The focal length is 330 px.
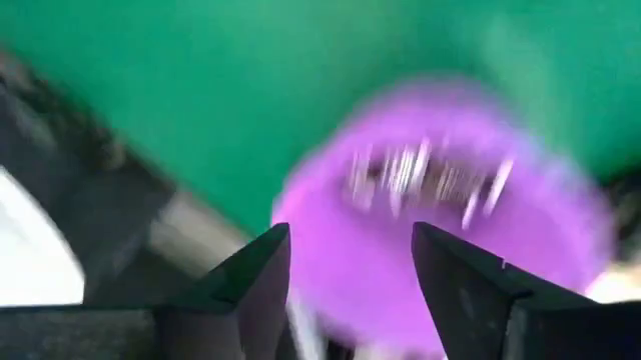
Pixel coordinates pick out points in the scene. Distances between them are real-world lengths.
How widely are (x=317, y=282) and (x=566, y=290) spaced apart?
174 millimetres

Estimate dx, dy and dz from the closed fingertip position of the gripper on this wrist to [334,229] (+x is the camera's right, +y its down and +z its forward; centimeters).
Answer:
(-0.5, 1.9, 13.9)

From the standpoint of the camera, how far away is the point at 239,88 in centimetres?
30.1

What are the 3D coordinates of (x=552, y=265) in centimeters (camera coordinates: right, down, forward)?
(12.6, 4.8, 18.0)

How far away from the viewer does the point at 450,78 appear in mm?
245

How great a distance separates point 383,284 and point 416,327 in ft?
0.117

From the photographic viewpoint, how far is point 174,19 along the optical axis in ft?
0.909

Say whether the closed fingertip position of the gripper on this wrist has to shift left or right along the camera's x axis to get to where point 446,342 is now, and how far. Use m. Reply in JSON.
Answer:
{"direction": "right", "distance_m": 0.021}

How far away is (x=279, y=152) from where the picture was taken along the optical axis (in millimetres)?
334

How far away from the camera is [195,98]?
32.2cm

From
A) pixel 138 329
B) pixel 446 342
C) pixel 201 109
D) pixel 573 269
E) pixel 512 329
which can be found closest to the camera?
pixel 138 329

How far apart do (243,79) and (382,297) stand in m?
0.219

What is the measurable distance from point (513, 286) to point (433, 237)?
0.096ft

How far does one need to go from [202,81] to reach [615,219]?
38.9 cm

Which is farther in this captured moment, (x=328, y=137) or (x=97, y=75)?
(x=97, y=75)

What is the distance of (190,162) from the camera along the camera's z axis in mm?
381

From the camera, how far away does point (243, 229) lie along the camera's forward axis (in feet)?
1.421

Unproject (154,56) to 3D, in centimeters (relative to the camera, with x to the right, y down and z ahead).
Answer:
(-16.4, -11.8, 30.6)

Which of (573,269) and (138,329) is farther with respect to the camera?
(573,269)

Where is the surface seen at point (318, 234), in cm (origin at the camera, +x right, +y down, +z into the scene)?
(-0.6, 3.9, 23.3)

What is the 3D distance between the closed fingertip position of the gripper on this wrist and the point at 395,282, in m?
0.149

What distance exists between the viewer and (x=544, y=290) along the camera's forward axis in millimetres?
62

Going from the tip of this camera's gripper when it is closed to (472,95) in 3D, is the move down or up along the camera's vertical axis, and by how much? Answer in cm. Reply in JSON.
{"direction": "up", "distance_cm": 8.4}

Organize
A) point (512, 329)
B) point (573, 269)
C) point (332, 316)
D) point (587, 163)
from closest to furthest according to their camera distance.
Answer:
point (512, 329)
point (573, 269)
point (332, 316)
point (587, 163)

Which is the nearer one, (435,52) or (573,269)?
(573,269)

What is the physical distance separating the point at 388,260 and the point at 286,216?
0.325 feet

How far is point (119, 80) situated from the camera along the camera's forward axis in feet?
1.103
